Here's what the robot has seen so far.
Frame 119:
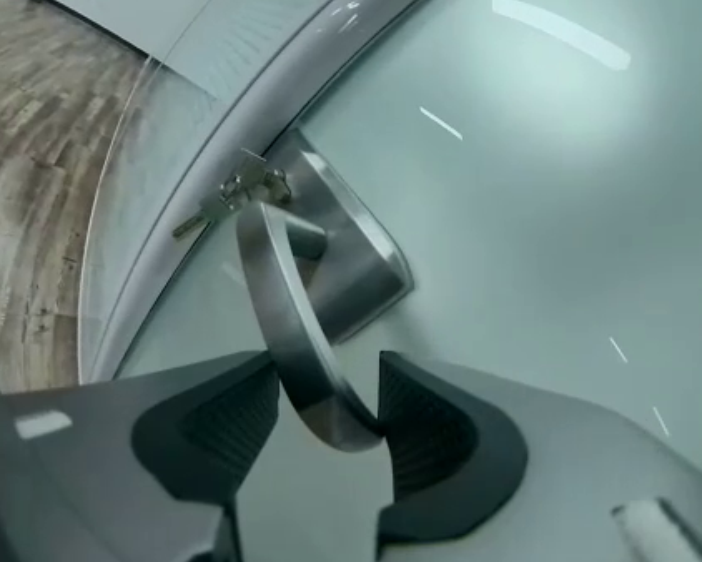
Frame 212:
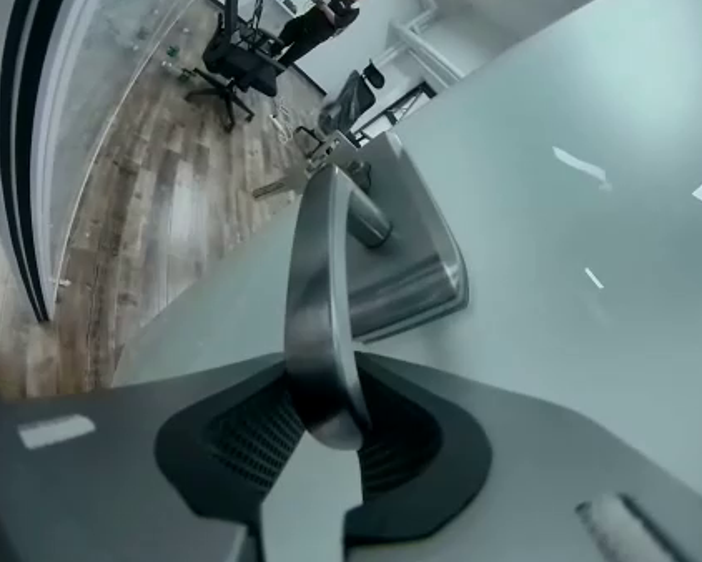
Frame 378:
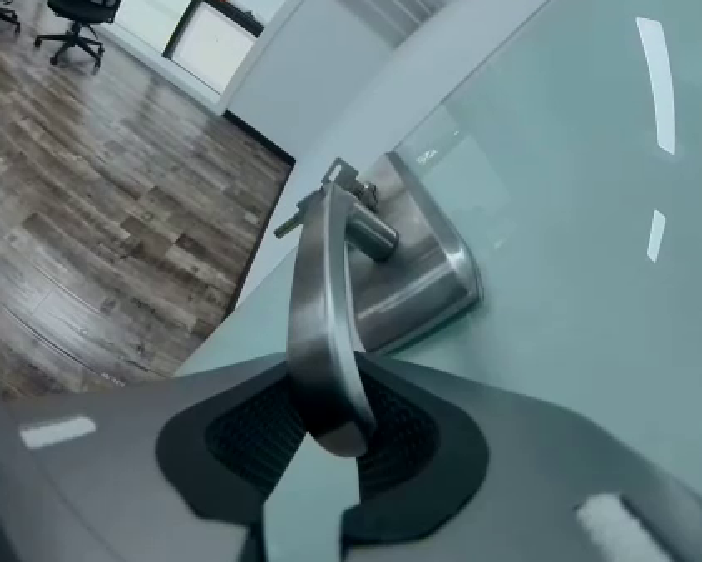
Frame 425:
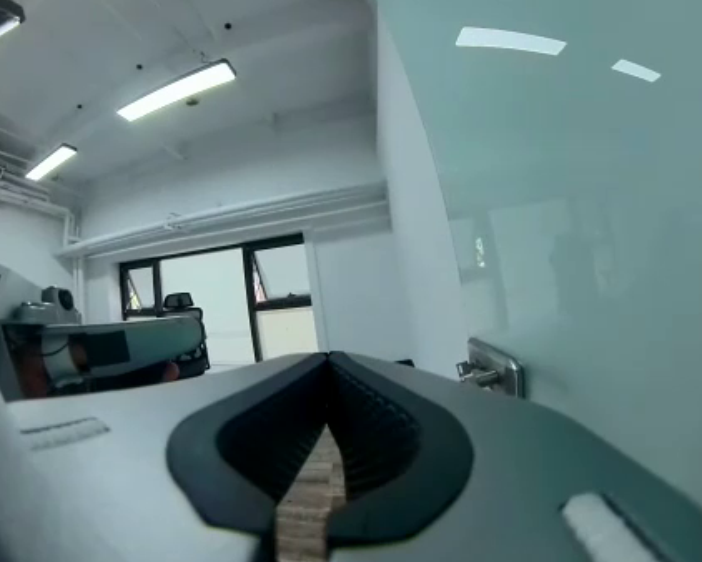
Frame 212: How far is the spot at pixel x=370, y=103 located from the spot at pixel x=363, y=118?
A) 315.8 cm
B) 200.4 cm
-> B
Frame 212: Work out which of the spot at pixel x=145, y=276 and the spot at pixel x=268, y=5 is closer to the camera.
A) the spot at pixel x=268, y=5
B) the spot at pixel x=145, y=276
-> B
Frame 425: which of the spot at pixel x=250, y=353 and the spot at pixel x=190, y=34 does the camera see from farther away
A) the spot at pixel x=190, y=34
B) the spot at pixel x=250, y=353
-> B
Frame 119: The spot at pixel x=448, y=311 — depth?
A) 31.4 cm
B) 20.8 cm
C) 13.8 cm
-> C
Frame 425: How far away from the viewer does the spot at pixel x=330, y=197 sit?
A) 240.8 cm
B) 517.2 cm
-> A
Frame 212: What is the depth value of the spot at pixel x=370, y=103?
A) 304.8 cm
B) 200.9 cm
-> B
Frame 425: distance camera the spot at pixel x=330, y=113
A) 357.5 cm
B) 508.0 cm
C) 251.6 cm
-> C
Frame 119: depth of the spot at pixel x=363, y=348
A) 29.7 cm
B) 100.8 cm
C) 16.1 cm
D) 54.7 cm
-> C
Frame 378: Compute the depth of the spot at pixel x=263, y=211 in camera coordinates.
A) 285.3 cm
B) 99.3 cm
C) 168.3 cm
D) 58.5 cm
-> C
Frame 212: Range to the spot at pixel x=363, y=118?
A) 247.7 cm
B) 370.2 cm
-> B
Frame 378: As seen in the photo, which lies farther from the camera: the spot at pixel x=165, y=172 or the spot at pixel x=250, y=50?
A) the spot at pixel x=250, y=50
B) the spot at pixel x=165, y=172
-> A
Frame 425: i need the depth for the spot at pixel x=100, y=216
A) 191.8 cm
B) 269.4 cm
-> B
